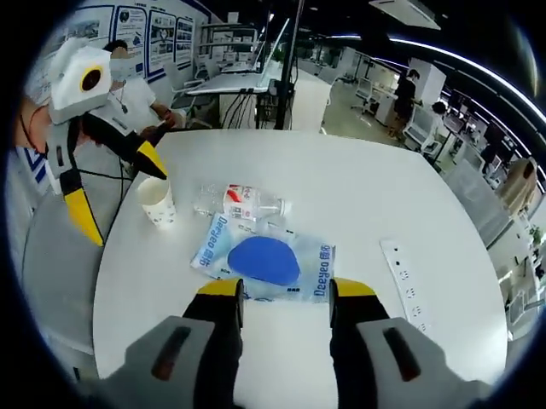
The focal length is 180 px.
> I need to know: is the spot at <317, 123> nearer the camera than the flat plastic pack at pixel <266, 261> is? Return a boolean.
false
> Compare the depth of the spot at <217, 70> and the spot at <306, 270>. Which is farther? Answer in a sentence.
It would be the spot at <217, 70>.
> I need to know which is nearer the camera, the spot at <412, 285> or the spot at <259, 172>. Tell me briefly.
Should be the spot at <412, 285>.
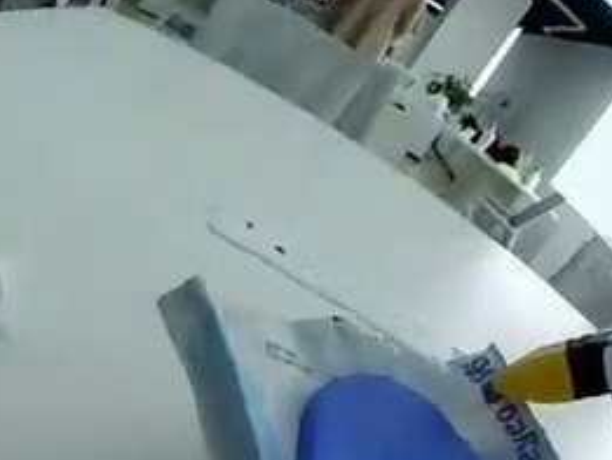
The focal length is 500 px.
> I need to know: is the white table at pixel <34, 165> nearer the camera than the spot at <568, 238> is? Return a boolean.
true
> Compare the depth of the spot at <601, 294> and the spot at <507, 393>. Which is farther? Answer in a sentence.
It would be the spot at <601, 294>.
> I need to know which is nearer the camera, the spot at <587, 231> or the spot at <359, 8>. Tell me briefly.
Should be the spot at <359, 8>.
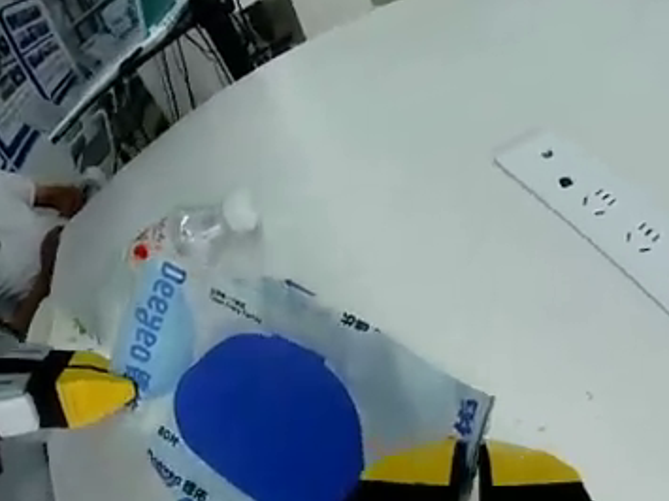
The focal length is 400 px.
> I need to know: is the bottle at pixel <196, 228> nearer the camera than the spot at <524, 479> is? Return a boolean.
false
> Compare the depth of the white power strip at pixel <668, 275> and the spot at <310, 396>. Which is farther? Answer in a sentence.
It would be the white power strip at pixel <668, 275>.
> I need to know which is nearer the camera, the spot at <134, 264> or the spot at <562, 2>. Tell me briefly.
Should be the spot at <134, 264>.
